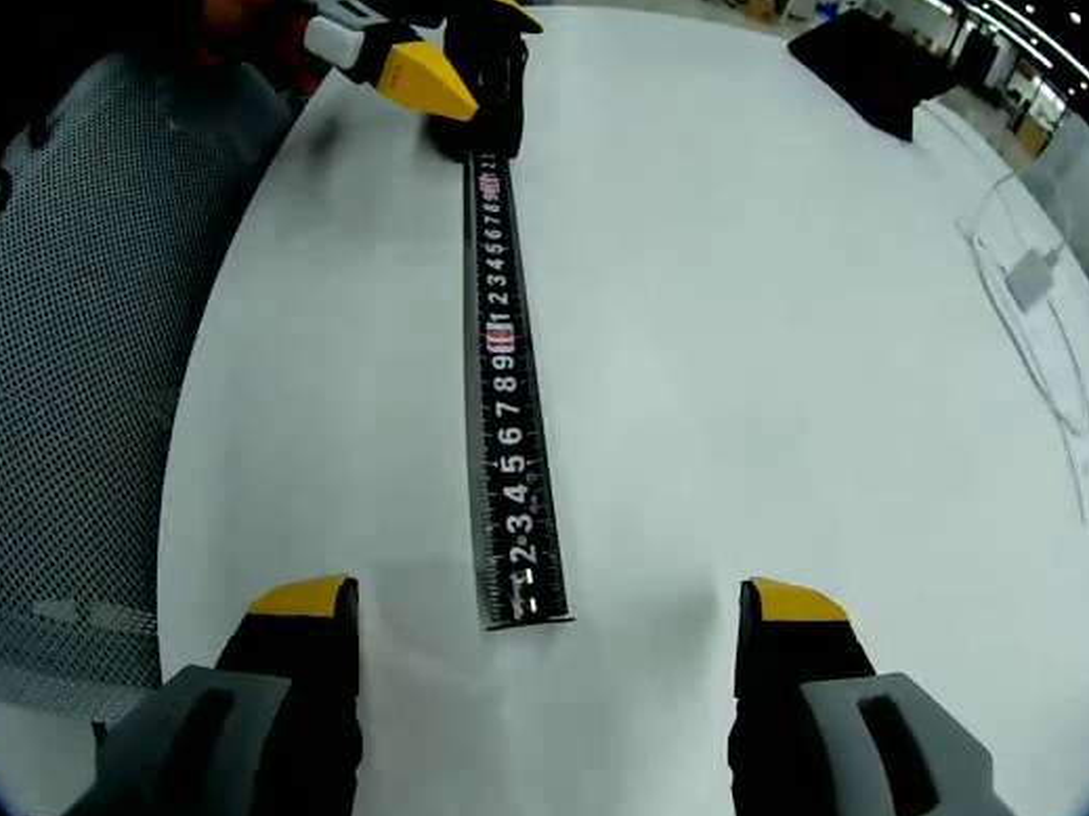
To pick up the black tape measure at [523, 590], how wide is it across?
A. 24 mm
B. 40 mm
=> A.
